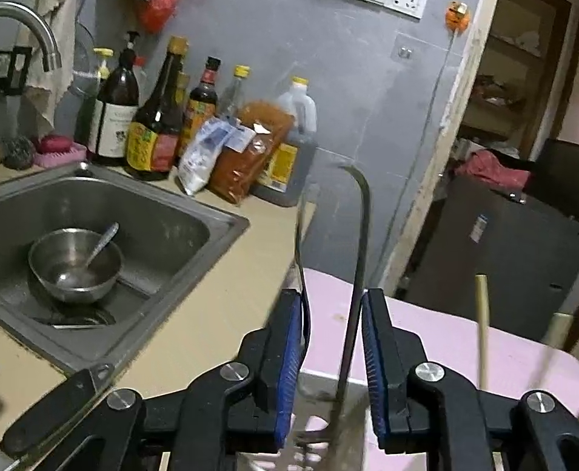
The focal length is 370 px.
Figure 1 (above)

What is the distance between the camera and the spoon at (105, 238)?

About 23.5 in from the camera.

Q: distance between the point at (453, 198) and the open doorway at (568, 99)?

About 37.3 in.

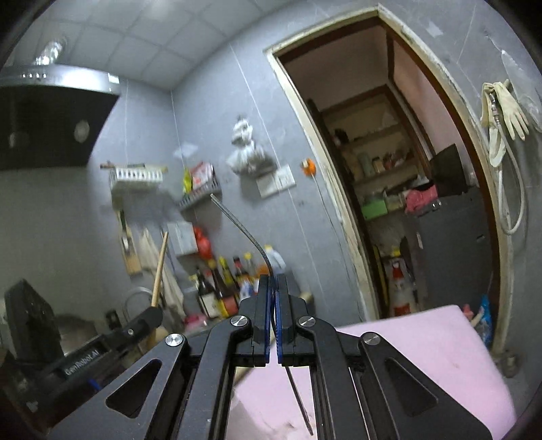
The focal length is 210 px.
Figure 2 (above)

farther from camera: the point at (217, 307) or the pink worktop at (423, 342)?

The point at (217, 307) is more distant.

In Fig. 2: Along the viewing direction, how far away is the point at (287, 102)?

About 32.7 in from the camera.

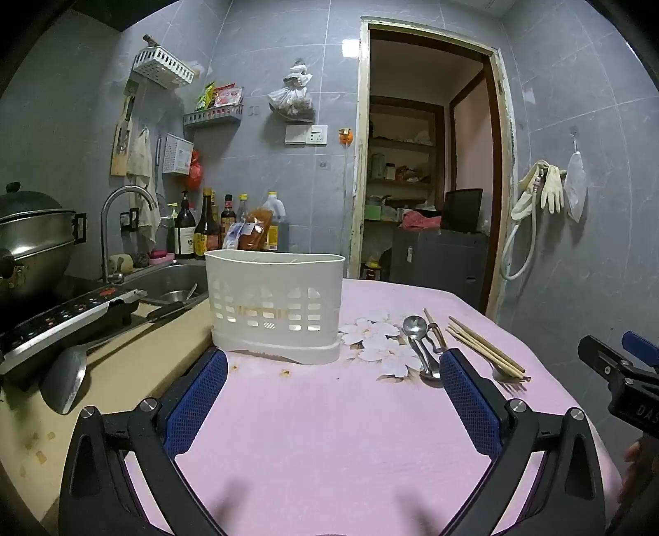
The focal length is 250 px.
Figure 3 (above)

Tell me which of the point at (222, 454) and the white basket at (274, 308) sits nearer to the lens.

The point at (222, 454) sits closer.

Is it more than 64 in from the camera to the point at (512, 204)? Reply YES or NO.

NO.

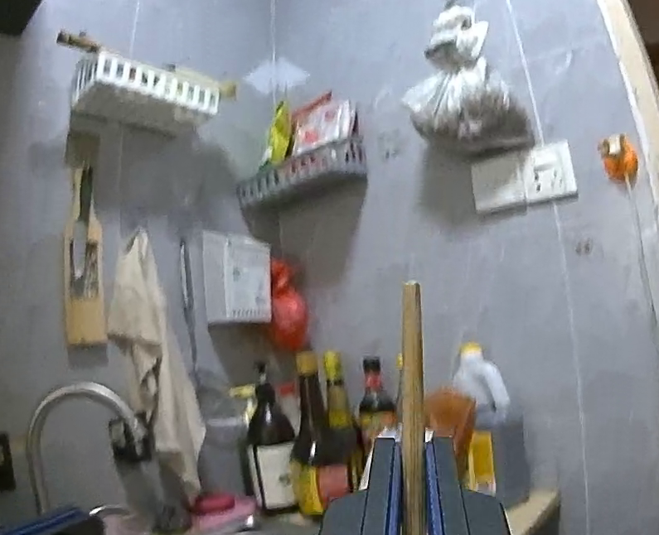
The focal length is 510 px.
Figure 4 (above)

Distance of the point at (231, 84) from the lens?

The depth is 36.1 in.

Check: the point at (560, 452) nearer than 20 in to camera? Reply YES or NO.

NO.

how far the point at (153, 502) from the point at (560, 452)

I get 26.2 in.

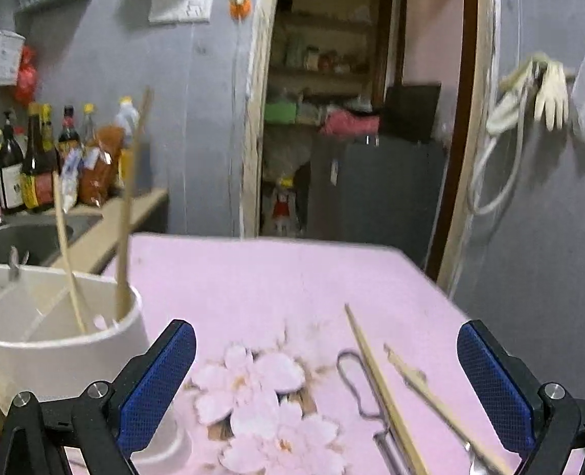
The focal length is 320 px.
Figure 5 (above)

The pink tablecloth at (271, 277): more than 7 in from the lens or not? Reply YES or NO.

YES.

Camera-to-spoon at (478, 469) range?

6.1 in, roughly.

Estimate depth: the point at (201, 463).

The point at (201, 463) sits about 6.8 in away.

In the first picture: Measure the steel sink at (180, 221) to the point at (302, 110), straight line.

Around 12.4 in, point to point.

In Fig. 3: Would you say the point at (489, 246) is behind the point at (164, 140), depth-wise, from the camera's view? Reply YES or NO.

YES.

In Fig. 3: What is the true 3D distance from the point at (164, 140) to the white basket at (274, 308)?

Estimated: 36.8 in.

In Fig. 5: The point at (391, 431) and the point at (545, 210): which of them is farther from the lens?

The point at (545, 210) is farther.

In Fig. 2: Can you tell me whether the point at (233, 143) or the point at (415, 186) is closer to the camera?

I'd say the point at (233, 143).

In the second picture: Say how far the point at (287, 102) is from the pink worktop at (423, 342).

It's about 39.1 in.

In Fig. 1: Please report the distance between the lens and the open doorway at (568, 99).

It's about 58.1 in away.

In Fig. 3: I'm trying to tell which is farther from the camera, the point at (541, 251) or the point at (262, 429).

The more distant is the point at (541, 251).

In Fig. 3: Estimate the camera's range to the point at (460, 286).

Roughly 54.9 in.

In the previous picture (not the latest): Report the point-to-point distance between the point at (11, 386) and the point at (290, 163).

I'd say 24.6 in.

